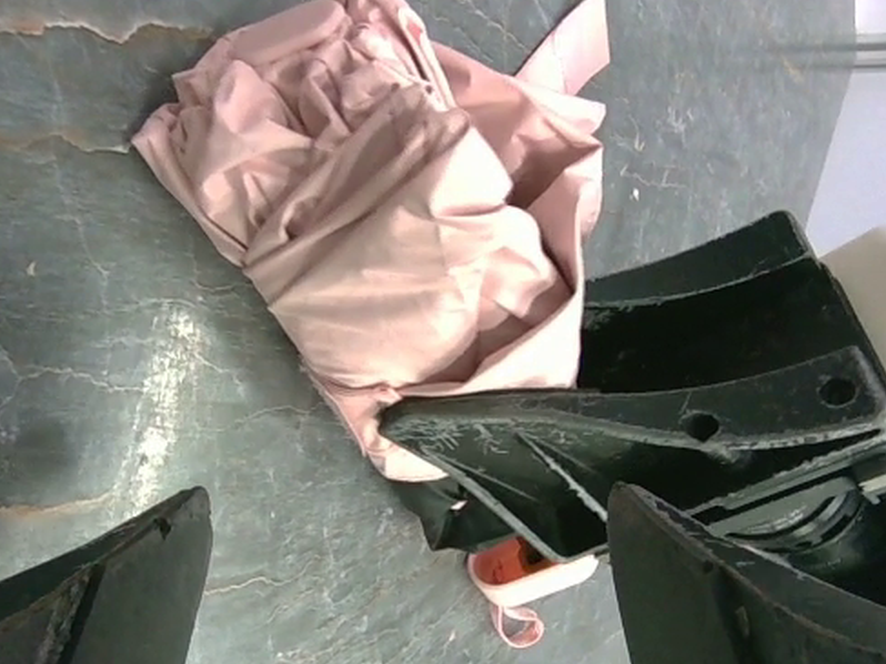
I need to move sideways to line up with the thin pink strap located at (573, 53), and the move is 63 millimetres right.
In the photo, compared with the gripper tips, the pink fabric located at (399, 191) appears higher.
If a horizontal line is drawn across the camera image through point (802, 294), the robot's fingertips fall below it.
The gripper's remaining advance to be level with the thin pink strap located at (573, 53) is 199 millimetres.
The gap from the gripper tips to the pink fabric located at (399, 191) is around 63 millimetres.
